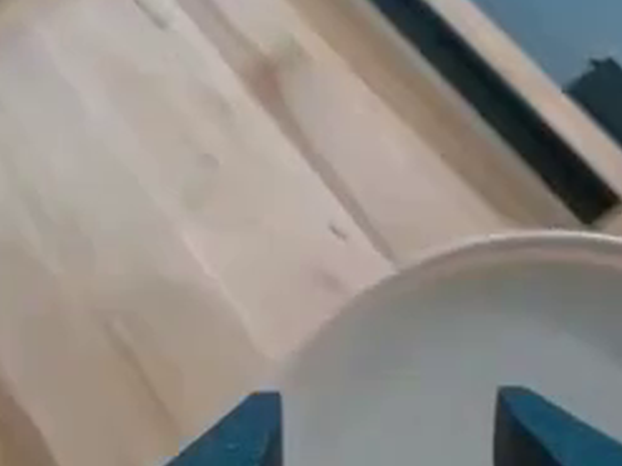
closer one (the point at <117, 333>, the point at <36, 51>): the point at <117, 333>
estimated depth of the point at <147, 301>: 49 cm
lens-to-point at <190, 394> distance: 47 cm
the point at <212, 225> range from camera: 50 cm
the point at <512, 351> depth (from camera): 25 cm
measured distance the point at <36, 51> to the point at <190, 394>: 27 cm
line length the point at <512, 351> to the point at <117, 333>: 30 cm
